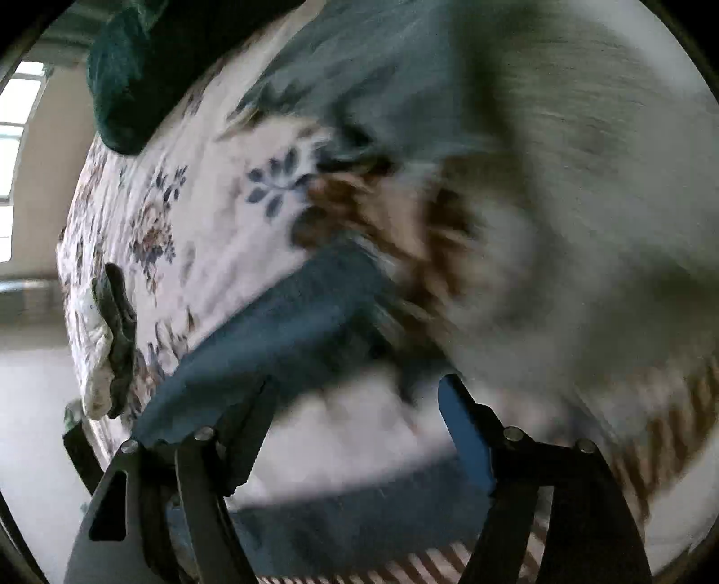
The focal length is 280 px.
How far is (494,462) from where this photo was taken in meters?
0.058

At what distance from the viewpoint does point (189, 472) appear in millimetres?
51

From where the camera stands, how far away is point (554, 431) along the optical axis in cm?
12.2

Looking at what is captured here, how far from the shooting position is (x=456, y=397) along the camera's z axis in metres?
0.089

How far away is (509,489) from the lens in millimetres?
48

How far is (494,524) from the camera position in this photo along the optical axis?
0.040m

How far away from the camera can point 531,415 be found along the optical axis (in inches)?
5.04
